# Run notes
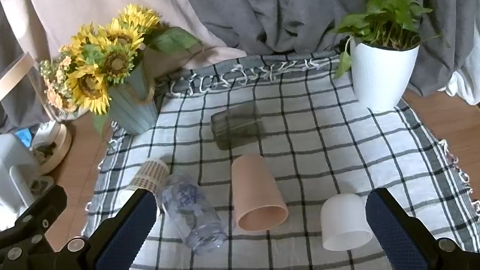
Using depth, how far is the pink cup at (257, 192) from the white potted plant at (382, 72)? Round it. 30 centimeters
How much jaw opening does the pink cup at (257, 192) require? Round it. 7 centimeters
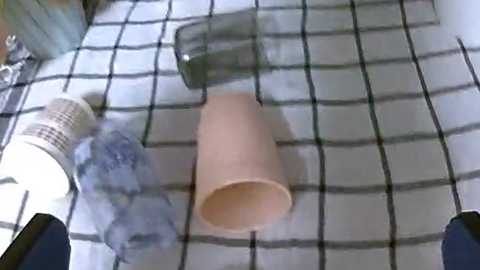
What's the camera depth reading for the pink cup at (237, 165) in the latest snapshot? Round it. 34 centimeters
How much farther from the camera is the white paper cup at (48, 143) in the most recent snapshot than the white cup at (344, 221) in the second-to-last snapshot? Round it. 9 centimeters
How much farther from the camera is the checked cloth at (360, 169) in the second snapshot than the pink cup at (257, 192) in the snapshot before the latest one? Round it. 6 centimeters
